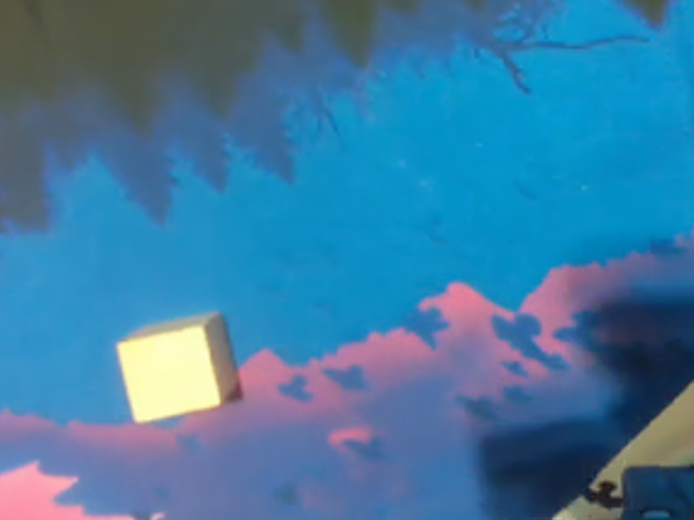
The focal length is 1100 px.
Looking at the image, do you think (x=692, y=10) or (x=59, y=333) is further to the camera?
(x=59, y=333)

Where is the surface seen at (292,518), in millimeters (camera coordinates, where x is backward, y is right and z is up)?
(-420, -20, -97)

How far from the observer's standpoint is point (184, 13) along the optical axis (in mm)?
406

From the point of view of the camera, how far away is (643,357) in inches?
15.84

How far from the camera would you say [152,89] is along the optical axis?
1.345 feet

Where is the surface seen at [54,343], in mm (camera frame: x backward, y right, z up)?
(-422, -106, -30)

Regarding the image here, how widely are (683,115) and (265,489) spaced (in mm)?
208

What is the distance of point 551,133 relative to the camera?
39.9cm

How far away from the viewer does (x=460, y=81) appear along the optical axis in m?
0.400

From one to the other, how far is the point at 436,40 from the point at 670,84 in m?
0.087

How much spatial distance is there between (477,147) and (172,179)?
112 mm

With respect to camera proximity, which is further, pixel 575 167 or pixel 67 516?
pixel 67 516

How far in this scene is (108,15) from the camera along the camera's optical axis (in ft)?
1.340

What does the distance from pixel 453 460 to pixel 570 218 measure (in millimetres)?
100

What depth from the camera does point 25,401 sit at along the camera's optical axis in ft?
1.394

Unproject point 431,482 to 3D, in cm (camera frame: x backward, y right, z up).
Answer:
(-41.4, 3.2, -8.3)

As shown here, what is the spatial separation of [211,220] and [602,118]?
148 mm

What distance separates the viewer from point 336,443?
41.6cm

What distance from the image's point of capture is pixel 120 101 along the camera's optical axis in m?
0.411

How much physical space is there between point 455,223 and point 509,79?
56 millimetres
